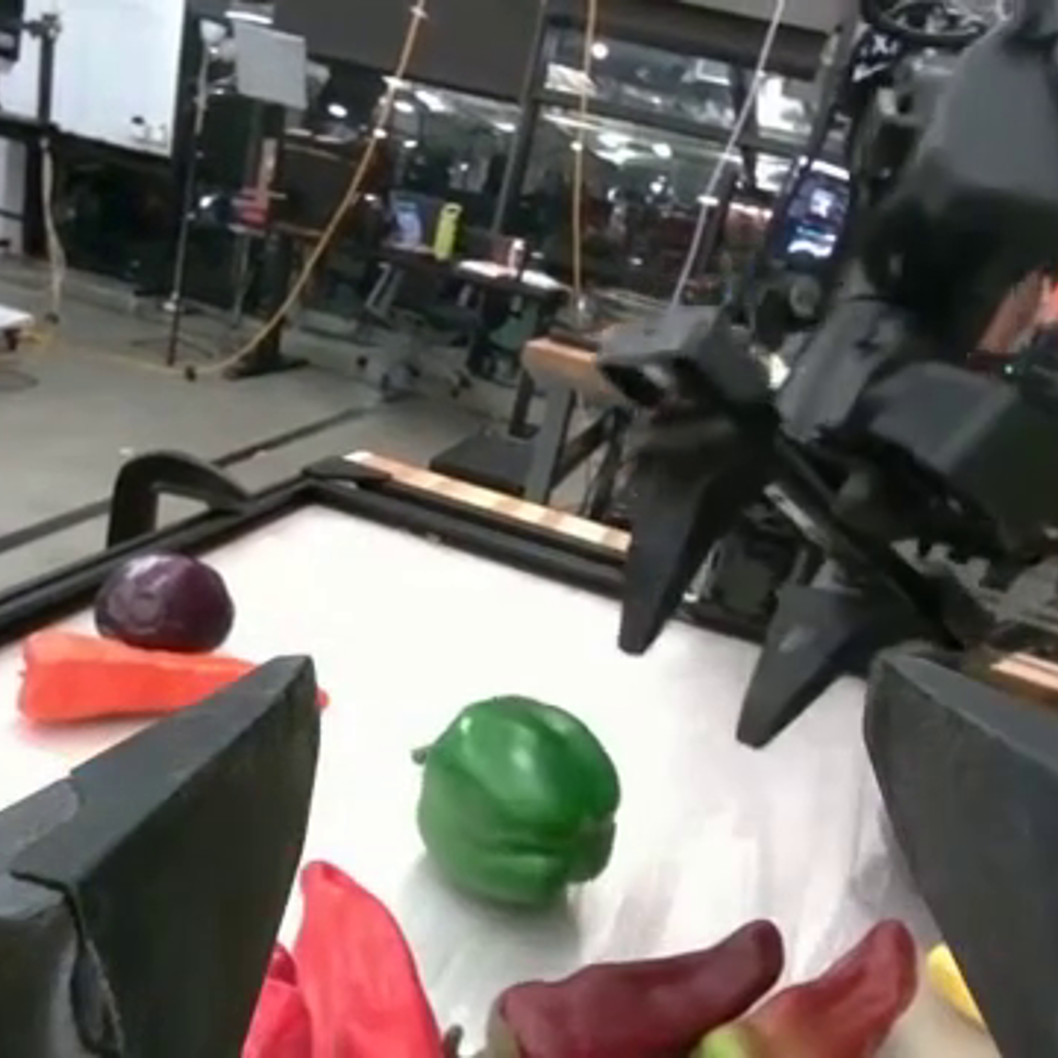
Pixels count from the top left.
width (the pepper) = 0.084 m.
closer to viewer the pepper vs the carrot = The pepper.
